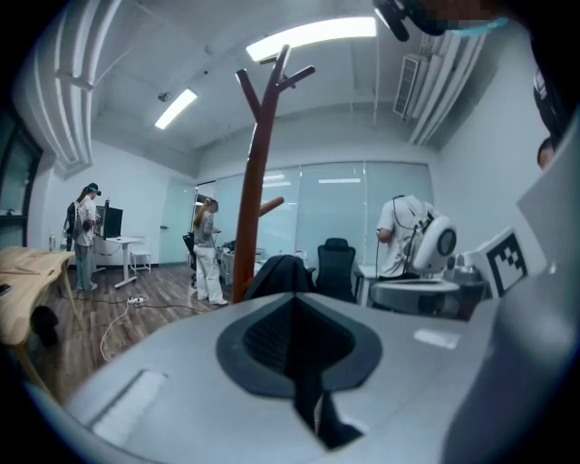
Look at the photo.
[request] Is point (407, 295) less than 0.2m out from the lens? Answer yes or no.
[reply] yes
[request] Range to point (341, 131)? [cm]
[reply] 220.9cm from the camera.
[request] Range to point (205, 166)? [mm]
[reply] Around 3494mm.
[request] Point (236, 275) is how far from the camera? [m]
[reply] 0.196m, roughly.
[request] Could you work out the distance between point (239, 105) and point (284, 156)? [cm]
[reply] Estimated: 138.1cm.
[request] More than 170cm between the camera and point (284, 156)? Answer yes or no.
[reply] yes
